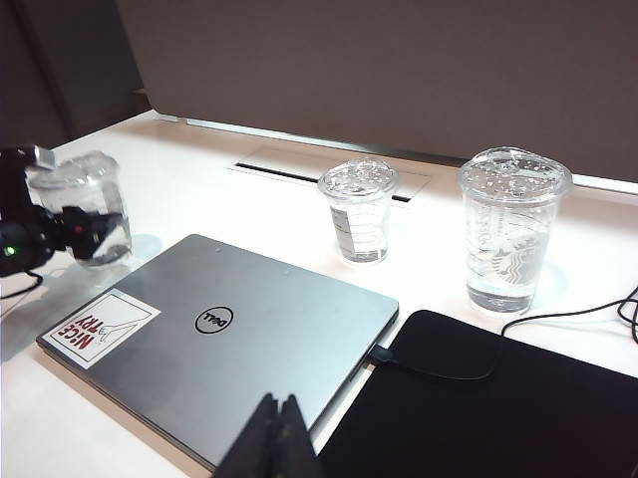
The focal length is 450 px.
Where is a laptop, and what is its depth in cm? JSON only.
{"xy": [230, 334], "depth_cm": 45.8}
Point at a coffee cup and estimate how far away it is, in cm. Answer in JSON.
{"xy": [85, 204], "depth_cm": 52.0}
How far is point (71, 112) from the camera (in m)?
2.577
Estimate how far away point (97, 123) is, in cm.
269.3
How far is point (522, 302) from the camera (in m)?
0.458
